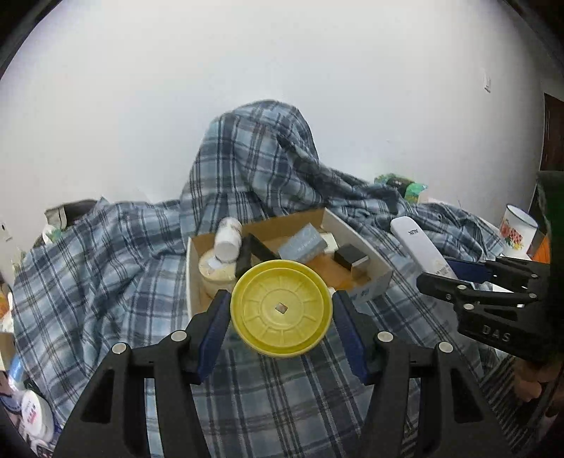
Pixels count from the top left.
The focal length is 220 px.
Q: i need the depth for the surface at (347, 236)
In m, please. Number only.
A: 0.328
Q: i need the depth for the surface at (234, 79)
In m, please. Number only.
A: 0.359
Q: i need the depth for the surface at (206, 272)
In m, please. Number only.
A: 0.245
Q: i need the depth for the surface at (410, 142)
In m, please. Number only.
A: 0.550
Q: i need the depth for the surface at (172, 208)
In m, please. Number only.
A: 0.382
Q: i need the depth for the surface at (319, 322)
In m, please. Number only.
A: 0.111
